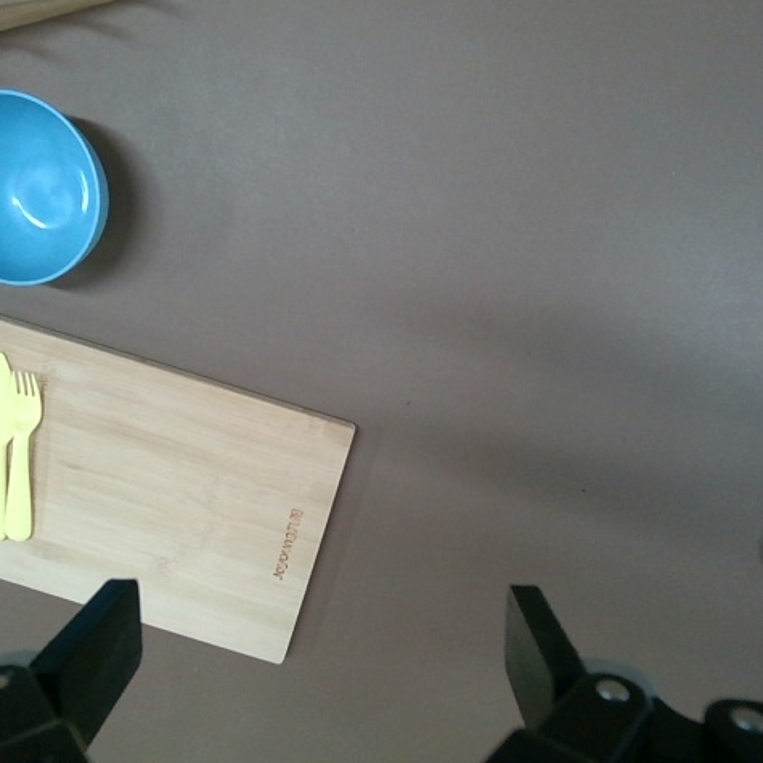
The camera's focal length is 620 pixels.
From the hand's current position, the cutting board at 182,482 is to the left.
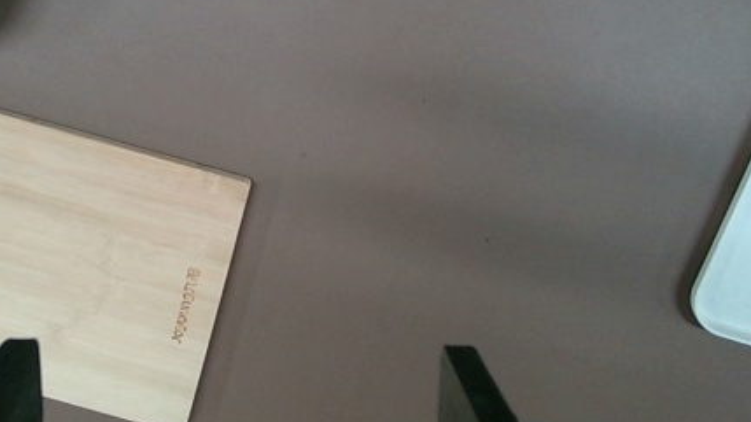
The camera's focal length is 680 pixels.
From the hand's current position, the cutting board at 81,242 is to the left.
